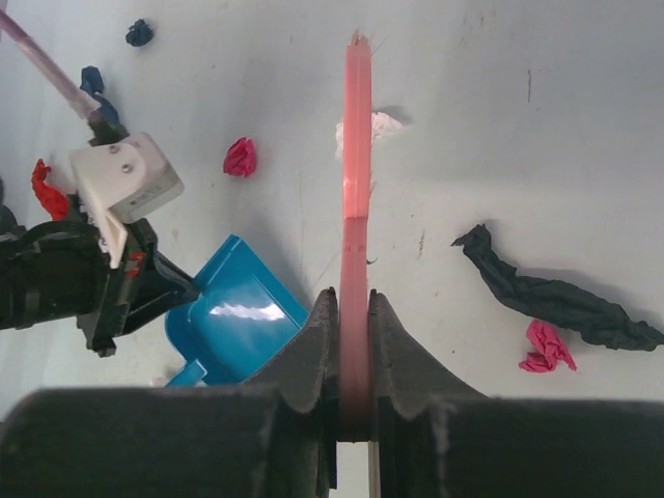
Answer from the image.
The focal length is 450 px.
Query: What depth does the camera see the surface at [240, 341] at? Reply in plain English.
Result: Approximately 16.3 in.
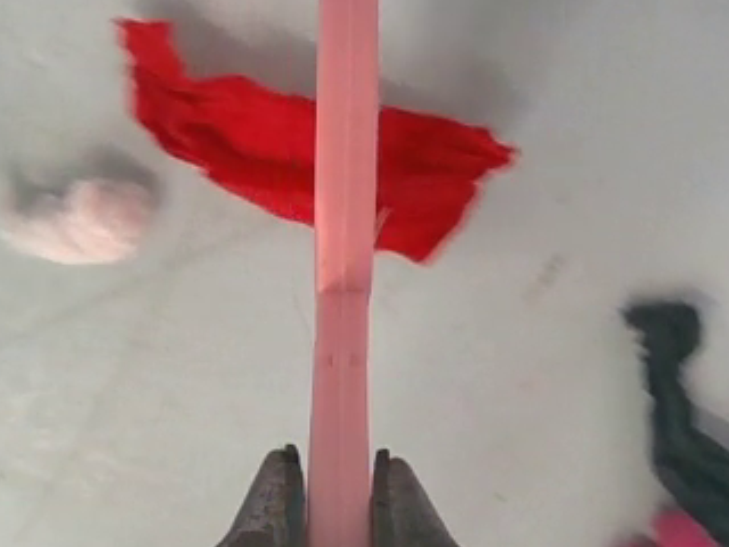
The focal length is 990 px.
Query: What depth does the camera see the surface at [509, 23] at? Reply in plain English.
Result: Approximately 12.2 in.
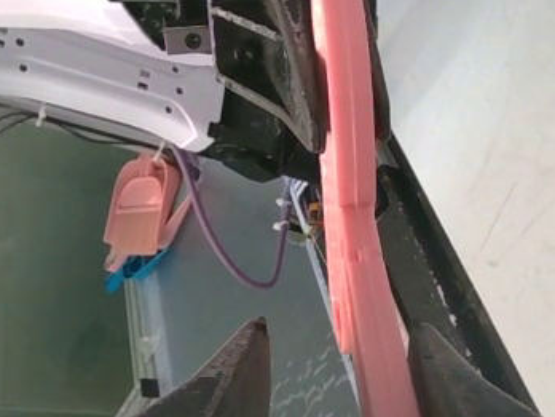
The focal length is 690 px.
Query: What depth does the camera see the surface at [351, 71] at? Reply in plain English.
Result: Approximately 6.4 in.
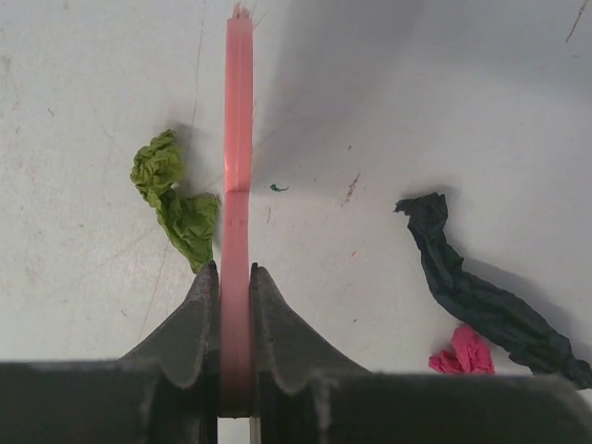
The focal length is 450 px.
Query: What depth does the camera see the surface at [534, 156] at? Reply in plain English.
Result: Approximately 10.1 in.
